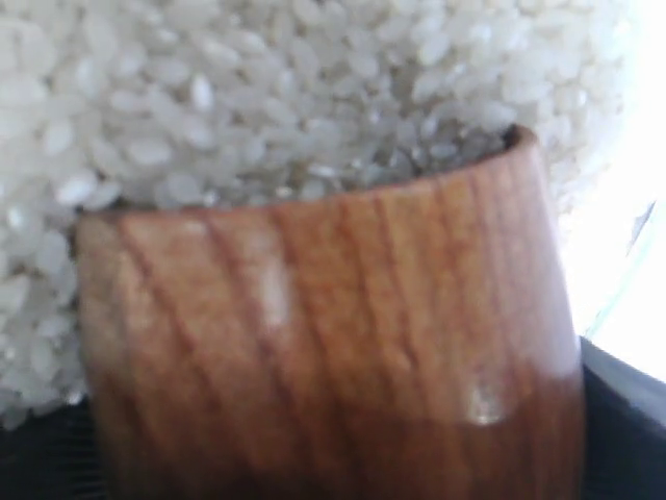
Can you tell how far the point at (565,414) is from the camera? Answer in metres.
The depth is 0.076 metres.

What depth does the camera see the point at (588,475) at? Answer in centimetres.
The point at (588,475) sits about 8.3 centimetres away.

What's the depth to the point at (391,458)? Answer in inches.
Close to 2.4 inches.

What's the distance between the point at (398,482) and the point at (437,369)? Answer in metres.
Just about 0.014 metres.

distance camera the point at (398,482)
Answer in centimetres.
Roughly 6.2 centimetres from the viewpoint.

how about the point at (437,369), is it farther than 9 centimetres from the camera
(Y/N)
N

